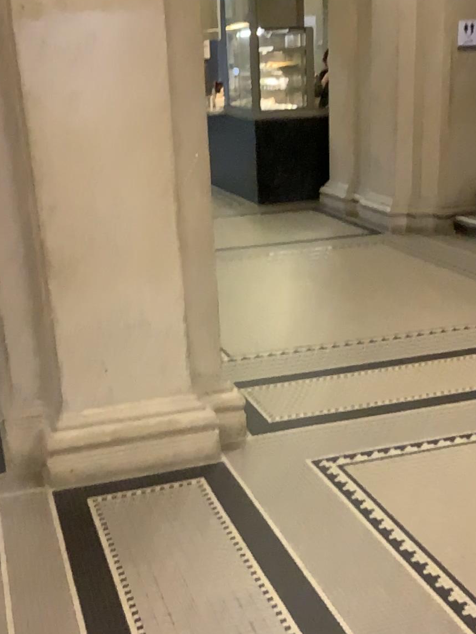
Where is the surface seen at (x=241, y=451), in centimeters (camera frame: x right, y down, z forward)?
(2, 57, 374)

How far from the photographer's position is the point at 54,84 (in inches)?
129

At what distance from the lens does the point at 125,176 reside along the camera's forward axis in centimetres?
339

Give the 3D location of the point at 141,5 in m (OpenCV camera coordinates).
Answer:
(-0.34, -1.10, 3.27)

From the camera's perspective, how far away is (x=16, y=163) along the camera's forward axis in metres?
3.39

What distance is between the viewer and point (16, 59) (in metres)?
3.23

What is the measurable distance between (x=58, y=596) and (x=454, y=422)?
196 cm

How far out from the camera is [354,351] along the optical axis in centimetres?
473

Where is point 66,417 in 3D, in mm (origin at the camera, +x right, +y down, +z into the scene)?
(-687, 405, 3577)

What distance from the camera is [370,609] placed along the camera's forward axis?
2591mm

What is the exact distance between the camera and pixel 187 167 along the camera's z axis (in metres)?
3.49

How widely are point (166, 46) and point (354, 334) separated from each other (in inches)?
83.8

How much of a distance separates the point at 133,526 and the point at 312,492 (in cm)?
69

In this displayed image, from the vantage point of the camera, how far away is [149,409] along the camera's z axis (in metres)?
3.64

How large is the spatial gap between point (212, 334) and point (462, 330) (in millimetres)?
1732

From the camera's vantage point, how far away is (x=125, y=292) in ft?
11.5
